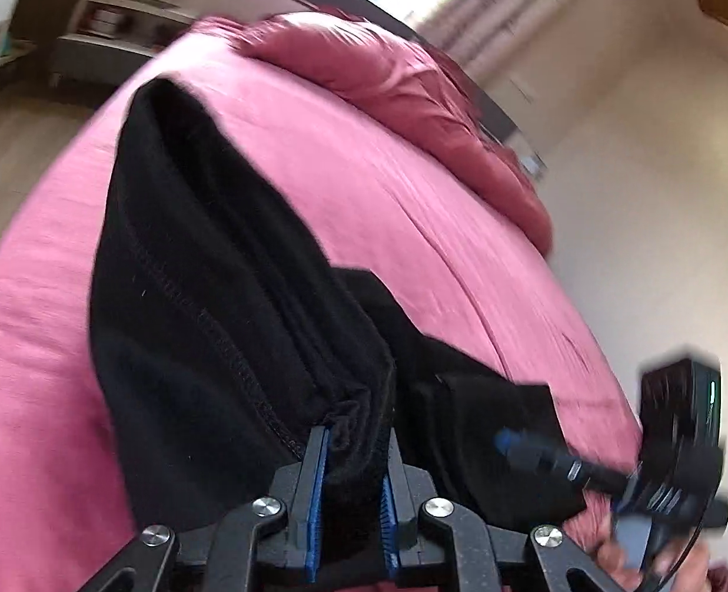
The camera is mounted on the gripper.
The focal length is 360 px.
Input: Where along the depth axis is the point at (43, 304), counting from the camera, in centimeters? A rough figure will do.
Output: 16 cm or so.
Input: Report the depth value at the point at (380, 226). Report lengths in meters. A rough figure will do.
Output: I'd say 0.51 m.
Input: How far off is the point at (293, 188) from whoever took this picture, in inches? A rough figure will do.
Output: Somewhere near 17 in.
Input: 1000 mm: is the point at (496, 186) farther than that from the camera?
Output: yes
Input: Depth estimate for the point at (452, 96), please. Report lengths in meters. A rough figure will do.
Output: I'd say 1.50 m.
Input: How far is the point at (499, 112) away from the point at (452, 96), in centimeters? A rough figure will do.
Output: I'd say 79 cm.
